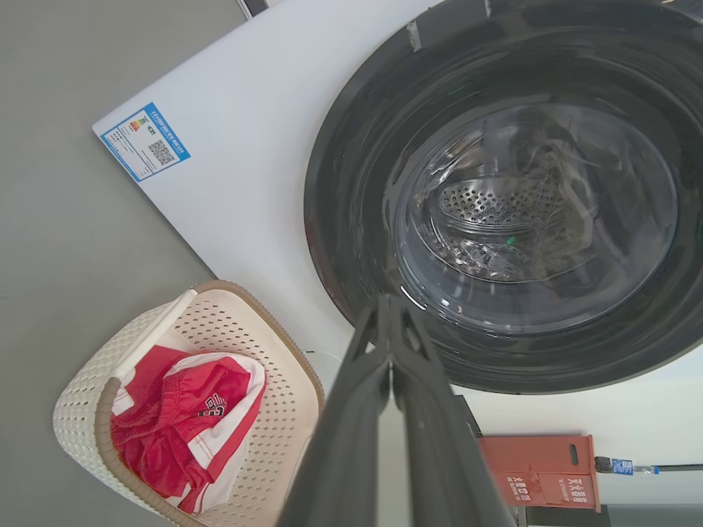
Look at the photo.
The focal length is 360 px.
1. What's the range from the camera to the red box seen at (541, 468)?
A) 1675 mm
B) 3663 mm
A
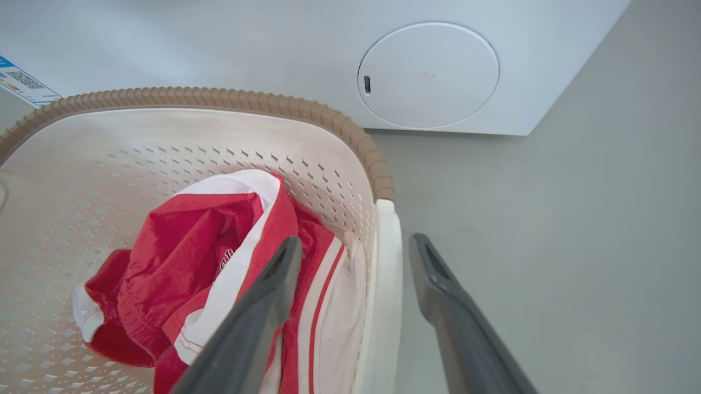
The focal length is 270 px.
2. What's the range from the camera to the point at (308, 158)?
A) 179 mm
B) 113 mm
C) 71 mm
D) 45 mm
A
